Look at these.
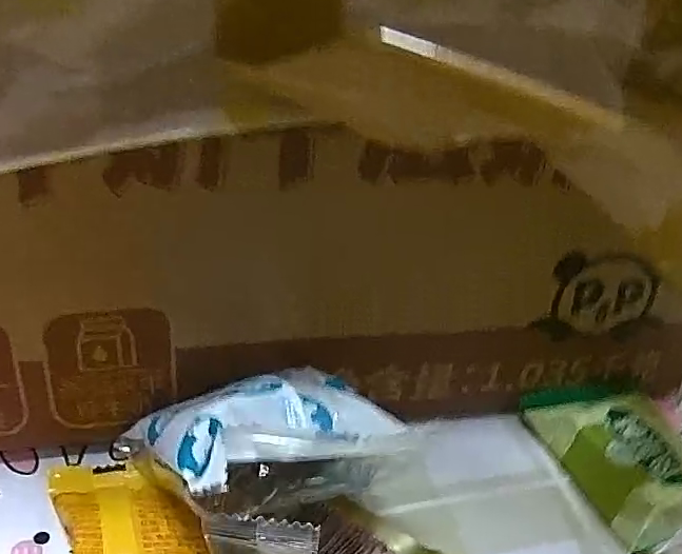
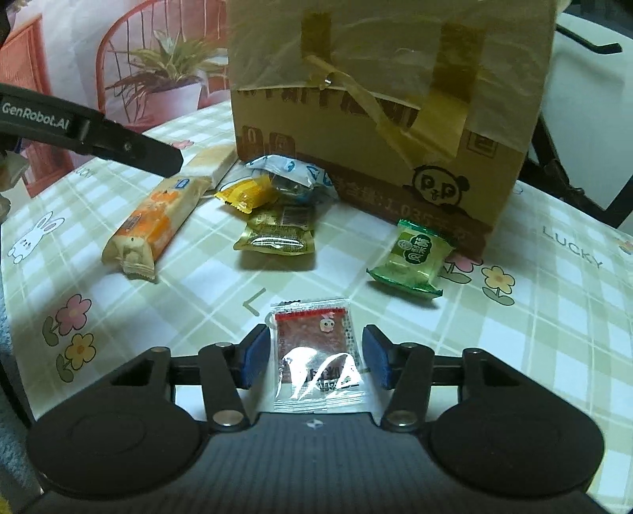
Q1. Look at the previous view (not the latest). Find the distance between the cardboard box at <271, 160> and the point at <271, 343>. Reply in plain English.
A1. Around 2.3 in.

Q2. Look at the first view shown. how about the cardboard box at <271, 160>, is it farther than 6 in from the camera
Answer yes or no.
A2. yes

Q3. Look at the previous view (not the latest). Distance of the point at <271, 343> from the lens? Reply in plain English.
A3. The depth is 9.0 in.

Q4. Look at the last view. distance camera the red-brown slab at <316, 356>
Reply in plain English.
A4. 5.5 in.

